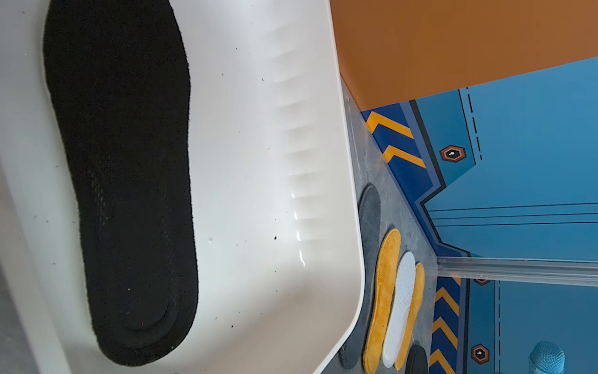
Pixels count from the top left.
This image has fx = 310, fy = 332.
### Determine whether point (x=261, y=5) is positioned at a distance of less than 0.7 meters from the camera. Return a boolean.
true

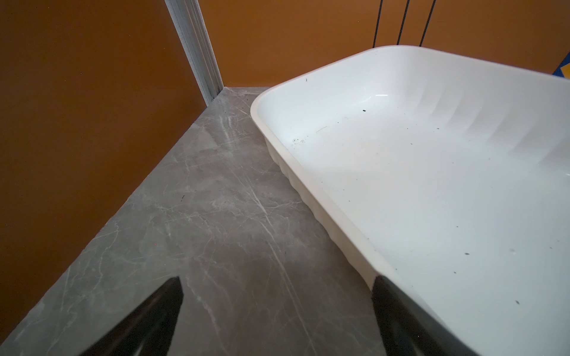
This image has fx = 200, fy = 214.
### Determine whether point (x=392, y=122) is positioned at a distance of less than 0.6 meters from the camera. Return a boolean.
true

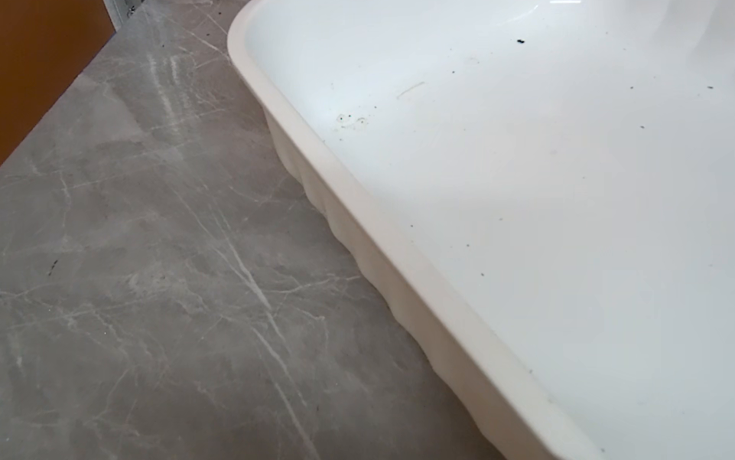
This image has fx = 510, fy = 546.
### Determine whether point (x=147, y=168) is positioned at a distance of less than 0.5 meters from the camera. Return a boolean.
true

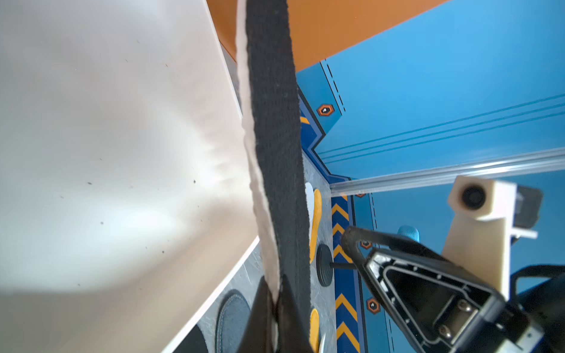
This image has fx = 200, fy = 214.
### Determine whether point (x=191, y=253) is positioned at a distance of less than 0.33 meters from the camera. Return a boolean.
true

